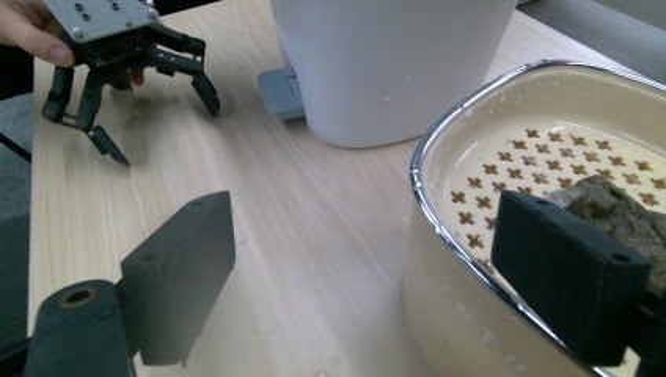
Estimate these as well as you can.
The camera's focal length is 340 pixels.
<question>Depth ordering question: the spot at pixel (266, 164) in front of the spot at pixel (220, 55) relative to the camera? (yes/no)</question>
<answer>Yes</answer>
<question>Find any basket and give the pixel.</question>
<answer>(440, 150)</answer>
<question>The spot at pixel (431, 253) and the spot at pixel (150, 314): which is further from the camera?</question>
<answer>The spot at pixel (431, 253)</answer>
